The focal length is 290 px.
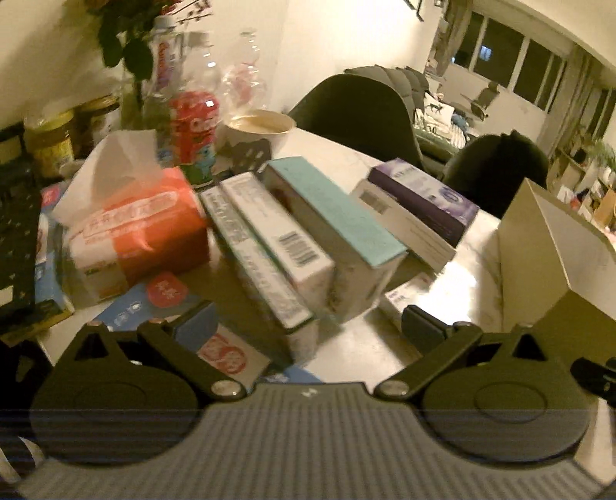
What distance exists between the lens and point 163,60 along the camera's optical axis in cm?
28.7

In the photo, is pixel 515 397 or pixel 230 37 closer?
pixel 515 397

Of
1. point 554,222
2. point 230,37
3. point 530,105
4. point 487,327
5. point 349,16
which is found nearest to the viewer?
point 487,327

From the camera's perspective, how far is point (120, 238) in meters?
0.198

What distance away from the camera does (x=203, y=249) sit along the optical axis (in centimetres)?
25.9

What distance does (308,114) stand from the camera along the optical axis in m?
0.917

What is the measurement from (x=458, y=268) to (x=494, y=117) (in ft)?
14.617

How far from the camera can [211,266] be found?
0.913ft

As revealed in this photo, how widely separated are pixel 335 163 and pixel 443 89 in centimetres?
419.2

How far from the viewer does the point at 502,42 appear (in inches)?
111.56

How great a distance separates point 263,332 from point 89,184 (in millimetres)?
198

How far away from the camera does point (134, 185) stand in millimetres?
214

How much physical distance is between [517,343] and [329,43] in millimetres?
1250

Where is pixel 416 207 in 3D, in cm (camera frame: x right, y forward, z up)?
(13.3, 34.0, 4.3)

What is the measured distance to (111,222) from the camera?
0.649ft

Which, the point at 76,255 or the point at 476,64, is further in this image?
the point at 476,64

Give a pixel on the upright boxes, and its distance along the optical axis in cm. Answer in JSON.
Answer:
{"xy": [292, 246], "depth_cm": 20.3}

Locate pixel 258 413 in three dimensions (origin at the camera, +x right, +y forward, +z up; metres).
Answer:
(-0.011, 0.052, -0.036)
